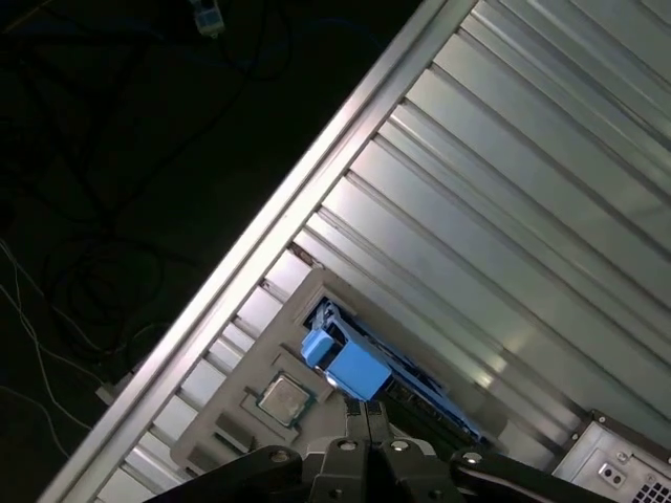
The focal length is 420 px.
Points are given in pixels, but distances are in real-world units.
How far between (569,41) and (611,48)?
3.9 centimetres

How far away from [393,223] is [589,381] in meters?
0.226

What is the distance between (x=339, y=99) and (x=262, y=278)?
3.140ft

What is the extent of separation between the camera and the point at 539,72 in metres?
0.364

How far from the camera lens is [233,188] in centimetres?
117.5

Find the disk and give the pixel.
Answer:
(362, 369)

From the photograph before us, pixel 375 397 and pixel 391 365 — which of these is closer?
pixel 375 397

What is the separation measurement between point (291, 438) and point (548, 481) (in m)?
0.276

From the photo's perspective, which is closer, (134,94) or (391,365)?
(391,365)

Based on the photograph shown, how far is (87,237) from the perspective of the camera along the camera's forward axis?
1.164 metres

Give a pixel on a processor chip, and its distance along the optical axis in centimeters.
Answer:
(284, 397), 33.8 centimeters

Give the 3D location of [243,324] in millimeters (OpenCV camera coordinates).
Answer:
(-80, 58, 360)

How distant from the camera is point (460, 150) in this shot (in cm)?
36.3

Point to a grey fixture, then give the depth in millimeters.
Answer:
[237,419], 346 millimeters

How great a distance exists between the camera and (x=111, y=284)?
3.842 feet

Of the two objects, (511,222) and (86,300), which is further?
(86,300)

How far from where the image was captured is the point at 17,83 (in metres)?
1.137

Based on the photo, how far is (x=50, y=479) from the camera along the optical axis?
1.182 meters

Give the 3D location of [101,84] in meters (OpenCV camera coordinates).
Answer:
(-0.654, -0.483, 1.145)

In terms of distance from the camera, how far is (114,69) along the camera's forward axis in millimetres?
1146
